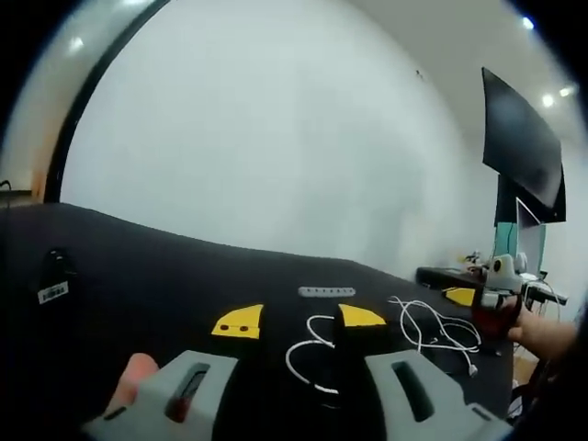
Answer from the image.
[request] camera to the black table seen at (138, 276) distance pls
[reply] Somewhere near 0.181m.
[request] depth of the surface at (387, 257)
[reply] Somewhere near 0.929m.
[request] Distance of the small grey rack seen at (325, 292) from the lens?
[reply] It's 0.332m away.
[request] Checking: how far is the surface at (207, 85) from my camera right now?
[reply] It's roughly 0.454m from the lens.
[request] If I drew a straight line from the black table seen at (138, 276) to the surface at (207, 85), how long would it be?
[reply] Approximately 0.570m.
[request] Which one is closer up, the surface at (436, 308) or the surface at (191, 151)?
[reply] That would be the surface at (436, 308).
[request] how far apart the small grey rack seen at (325, 292) and the surface at (436, 308)
[reply] Roughly 0.269m in a straight line.
